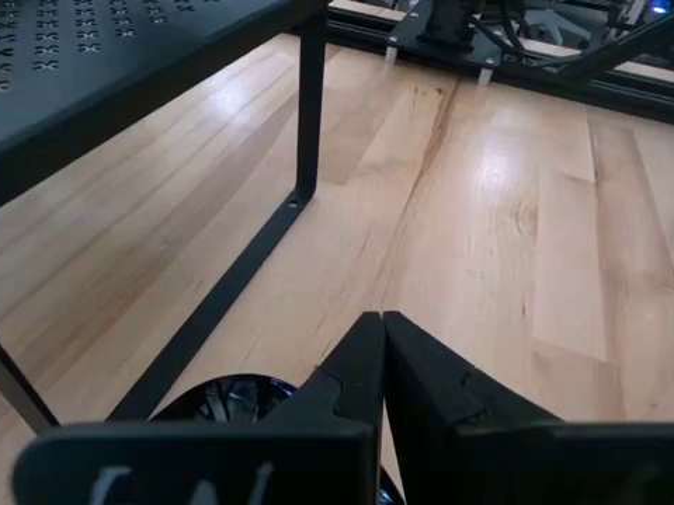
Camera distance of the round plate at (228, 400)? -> ~18 cm
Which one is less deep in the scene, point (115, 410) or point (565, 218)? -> point (115, 410)
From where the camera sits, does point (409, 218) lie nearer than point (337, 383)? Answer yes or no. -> no
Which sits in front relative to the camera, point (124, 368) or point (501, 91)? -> point (124, 368)
